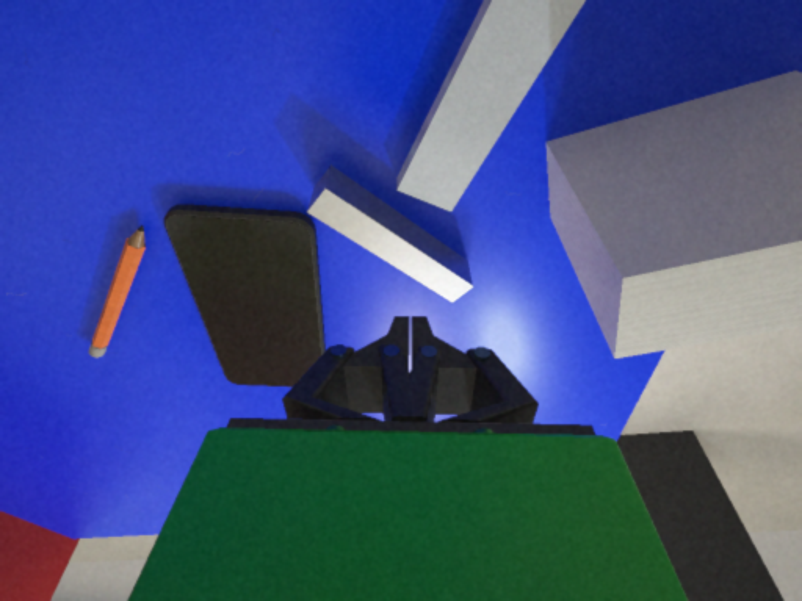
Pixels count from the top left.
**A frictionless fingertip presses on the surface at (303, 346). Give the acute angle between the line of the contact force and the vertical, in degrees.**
about 0 degrees

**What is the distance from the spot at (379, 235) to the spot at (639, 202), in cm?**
about 10.2 cm

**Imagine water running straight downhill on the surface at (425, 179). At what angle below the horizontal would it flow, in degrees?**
about 0 degrees

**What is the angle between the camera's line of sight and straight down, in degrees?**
about 46 degrees

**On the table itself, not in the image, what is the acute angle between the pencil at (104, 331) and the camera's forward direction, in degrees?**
about 37 degrees

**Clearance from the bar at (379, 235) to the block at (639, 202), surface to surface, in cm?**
about 4.7 cm

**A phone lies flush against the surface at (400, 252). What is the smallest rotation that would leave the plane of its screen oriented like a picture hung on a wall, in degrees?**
about 90 degrees

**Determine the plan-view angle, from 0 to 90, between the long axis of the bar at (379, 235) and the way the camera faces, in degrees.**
about 50 degrees

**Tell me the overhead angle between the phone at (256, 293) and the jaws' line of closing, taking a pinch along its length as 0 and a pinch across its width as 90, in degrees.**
about 85 degrees

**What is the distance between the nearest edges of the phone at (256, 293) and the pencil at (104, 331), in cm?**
about 1.1 cm

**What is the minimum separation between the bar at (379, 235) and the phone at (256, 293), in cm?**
about 1.4 cm

